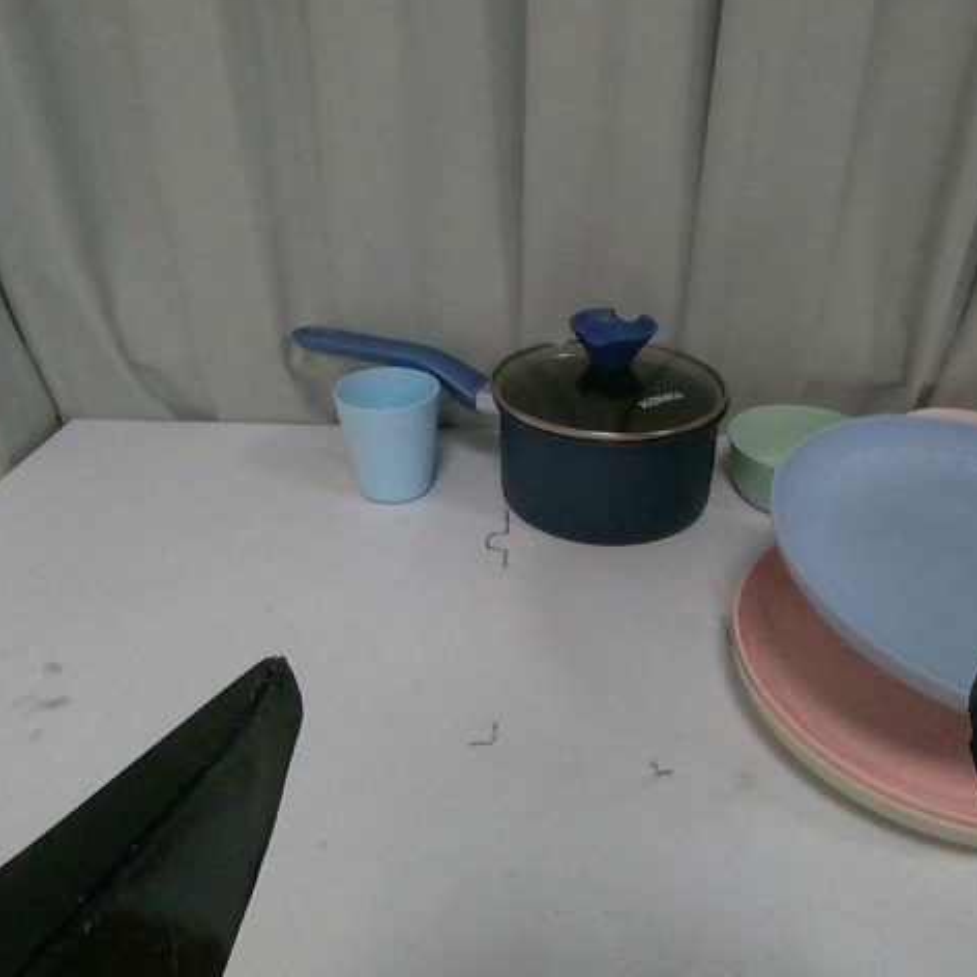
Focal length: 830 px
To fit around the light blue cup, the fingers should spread 2.5 inches.
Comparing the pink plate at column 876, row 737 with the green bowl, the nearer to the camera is the pink plate.
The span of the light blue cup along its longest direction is 4.0 inches.
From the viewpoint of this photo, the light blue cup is 24.7 inches away.
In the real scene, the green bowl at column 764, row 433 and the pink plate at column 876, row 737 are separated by 11.9 inches, point to point.
